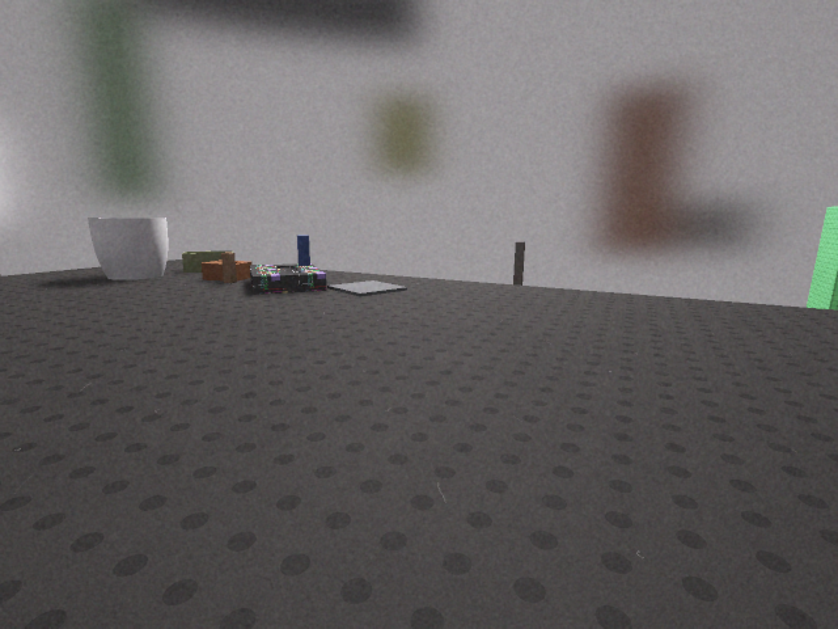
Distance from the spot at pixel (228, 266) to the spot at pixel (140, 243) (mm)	183
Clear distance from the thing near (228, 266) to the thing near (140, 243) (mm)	157
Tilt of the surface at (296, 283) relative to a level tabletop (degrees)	90
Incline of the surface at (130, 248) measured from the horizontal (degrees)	84
